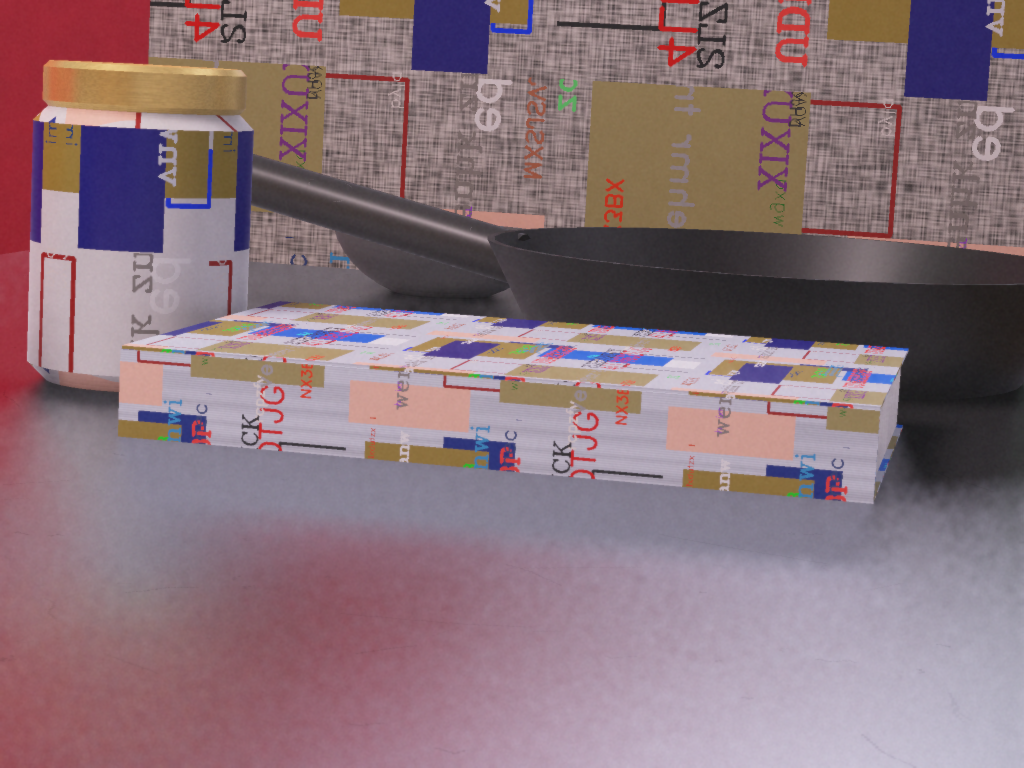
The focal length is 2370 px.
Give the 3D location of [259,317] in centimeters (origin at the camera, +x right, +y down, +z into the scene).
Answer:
(-8.3, -2.2, 78.2)

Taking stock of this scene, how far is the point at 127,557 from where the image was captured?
0.532 m

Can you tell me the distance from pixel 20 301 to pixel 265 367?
38.3cm

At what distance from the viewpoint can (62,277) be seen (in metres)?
0.777

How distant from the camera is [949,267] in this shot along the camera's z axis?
1.025 meters

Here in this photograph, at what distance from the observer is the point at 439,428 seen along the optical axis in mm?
673

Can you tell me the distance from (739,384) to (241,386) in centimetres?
14.3

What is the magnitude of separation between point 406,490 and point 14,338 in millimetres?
322

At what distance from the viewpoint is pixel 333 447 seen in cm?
68.0

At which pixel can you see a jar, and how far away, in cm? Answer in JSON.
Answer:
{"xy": [134, 211], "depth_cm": 76.8}

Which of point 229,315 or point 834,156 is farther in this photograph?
point 834,156

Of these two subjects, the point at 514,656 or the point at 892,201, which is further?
the point at 892,201

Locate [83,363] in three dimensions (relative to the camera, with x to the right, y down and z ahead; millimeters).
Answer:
(-141, -7, 777)

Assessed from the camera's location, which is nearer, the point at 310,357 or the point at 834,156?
the point at 310,357

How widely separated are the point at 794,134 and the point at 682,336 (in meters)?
0.620

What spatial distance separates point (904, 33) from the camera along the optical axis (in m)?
1.368

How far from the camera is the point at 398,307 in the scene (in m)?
1.093

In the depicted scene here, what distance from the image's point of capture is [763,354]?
2.470 ft
